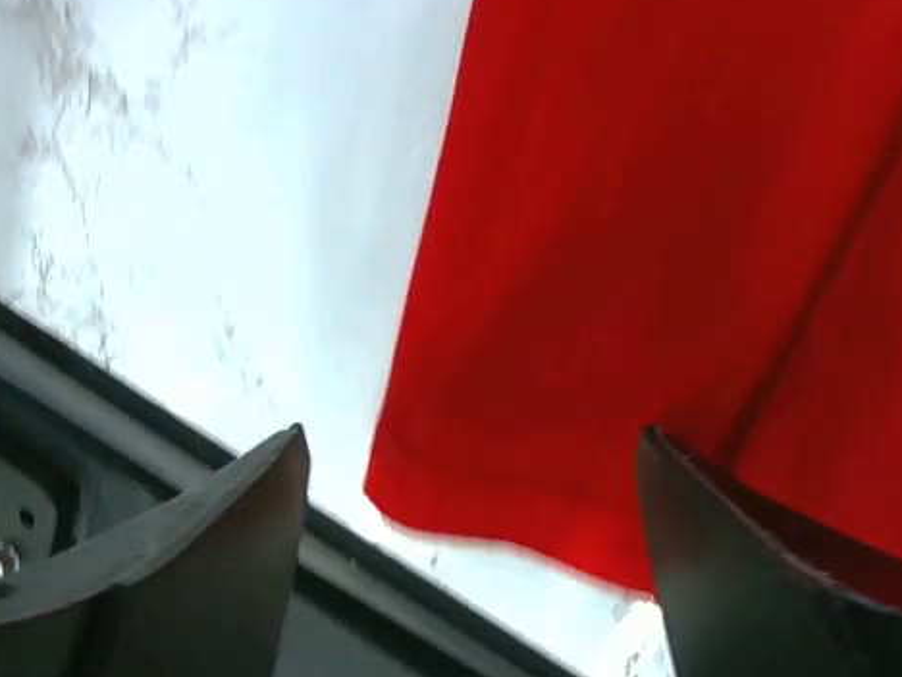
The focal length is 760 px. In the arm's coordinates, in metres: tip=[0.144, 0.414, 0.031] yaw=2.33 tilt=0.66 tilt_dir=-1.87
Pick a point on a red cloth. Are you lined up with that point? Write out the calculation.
Red cloth: at (768, 188)
Spot straight below the gripper: (495, 421)
Error right in the picture: about 0.050 m
Error up in the picture: about 0.050 m
Picture right, in the arm's axes = (cos(yaw), sin(yaw)) = (cos(2.33), sin(2.33)) = (-0.688, 0.725)
Picture up, in the arm's axes = (-sin(yaw), cos(yaw)) = (-0.725, -0.688)
Move = error right * picture right + error up * picture up = 0.050 * (-0.688, 0.725) + 0.050 * (-0.725, -0.688) = (-0.071, 0.002) m
Goal = tip + move = (0.144, 0.414) + (-0.071, 0.002) = (0.073, 0.416) m
Distance to move = sqrt((-0.071)^2 + 0.002^2) = 0.071 m
Lined up (within 0.02 m)? 0.071 >= 0.02, so no
